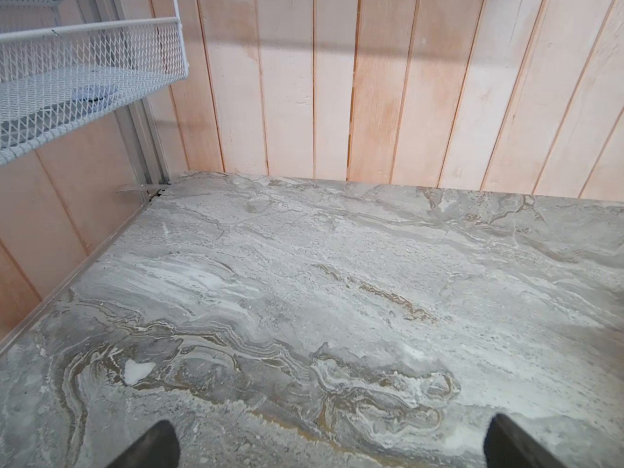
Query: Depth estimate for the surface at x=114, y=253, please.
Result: ~12.9 in
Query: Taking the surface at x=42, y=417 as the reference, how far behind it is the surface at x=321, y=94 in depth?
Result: ~8.9 in
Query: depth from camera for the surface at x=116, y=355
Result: ~9.3 in
